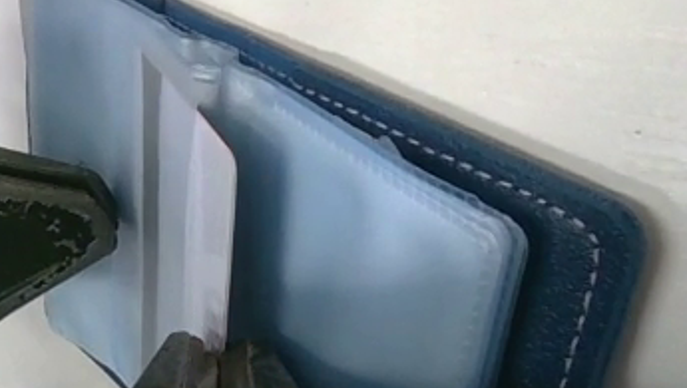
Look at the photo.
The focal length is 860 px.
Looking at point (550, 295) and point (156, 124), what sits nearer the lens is point (550, 295).
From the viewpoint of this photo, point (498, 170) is 11cm away.
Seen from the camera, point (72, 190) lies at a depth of 18cm.
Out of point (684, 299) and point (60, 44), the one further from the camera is point (60, 44).
